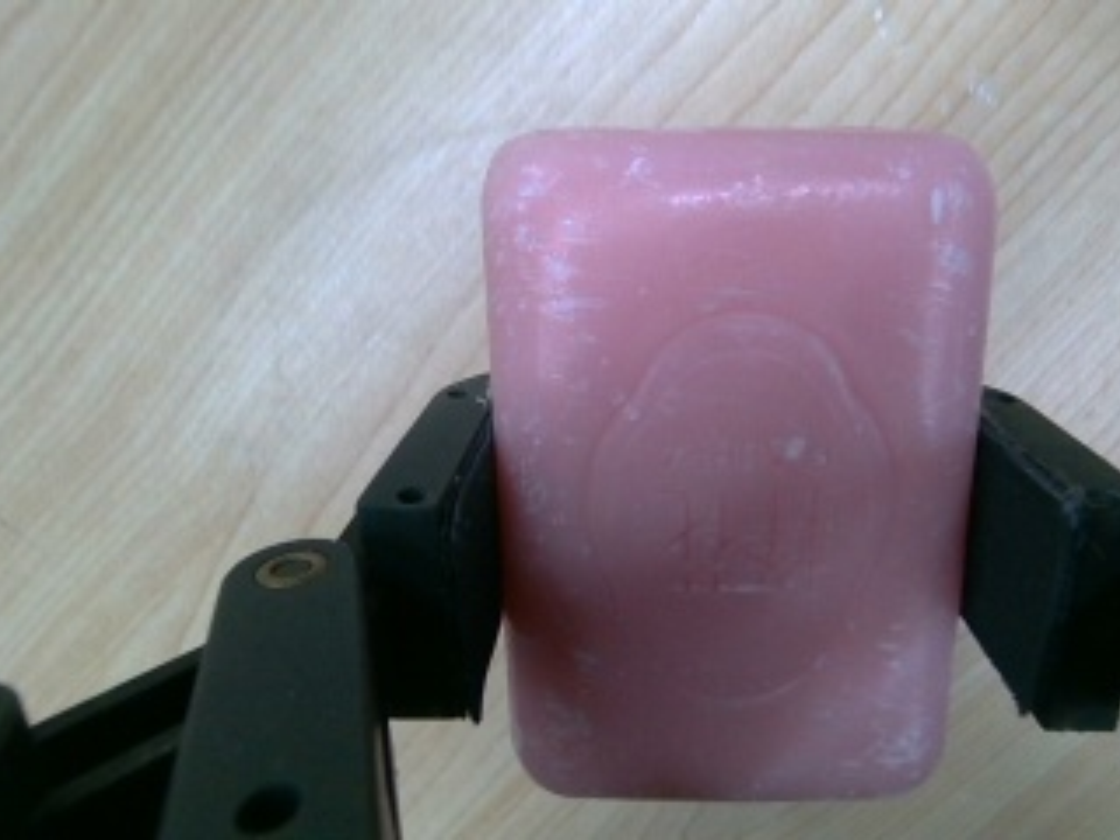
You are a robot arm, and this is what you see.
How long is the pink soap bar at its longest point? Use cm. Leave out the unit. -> 7.2
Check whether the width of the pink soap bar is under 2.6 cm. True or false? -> false
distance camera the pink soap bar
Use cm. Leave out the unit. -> 7.3
